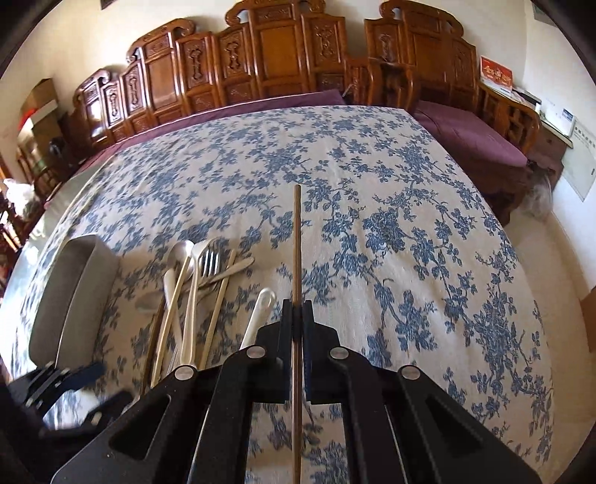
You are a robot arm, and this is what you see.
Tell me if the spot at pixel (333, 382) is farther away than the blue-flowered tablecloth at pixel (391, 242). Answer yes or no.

No.

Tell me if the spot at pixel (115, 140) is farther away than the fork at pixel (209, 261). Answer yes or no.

Yes.

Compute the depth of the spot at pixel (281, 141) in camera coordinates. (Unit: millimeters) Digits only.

398

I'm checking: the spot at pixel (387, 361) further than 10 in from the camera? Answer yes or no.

No.

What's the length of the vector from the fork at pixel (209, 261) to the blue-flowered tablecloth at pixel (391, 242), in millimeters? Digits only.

193

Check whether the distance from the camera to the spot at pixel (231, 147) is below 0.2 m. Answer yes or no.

No.

